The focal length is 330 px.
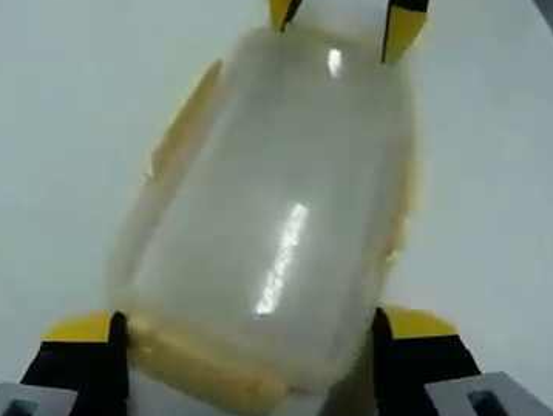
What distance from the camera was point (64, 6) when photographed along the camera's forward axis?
20.6 cm

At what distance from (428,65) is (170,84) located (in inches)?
6.79

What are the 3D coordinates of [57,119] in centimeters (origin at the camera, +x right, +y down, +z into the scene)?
(-13.1, -4.9, 15.9)

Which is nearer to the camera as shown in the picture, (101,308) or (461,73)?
(101,308)

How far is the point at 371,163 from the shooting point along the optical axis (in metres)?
0.16

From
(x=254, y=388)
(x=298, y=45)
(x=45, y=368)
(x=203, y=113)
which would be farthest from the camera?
(x=298, y=45)

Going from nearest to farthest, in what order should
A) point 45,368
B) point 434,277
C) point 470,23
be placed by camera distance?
1. point 45,368
2. point 434,277
3. point 470,23

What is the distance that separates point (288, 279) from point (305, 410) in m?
0.06

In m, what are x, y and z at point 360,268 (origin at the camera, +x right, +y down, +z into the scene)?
(0.037, 0.027, 0.138)

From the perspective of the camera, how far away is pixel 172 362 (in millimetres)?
118

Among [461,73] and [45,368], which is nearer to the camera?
[45,368]

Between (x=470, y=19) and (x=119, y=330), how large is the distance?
0.34m

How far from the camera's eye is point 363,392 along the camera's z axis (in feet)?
0.39

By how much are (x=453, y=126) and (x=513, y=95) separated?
0.09m

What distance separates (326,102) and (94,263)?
0.14m

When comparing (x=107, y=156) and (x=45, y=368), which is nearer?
(x=45, y=368)

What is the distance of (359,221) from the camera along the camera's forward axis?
146 mm

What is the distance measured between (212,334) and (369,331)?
65 mm

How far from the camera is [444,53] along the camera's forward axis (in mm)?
203

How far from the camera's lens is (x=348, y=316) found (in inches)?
5.13

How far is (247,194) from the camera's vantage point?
0.486ft

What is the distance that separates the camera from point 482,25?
22.8 centimetres

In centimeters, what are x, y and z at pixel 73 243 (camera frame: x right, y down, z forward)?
(-9.5, 2.0, 13.4)
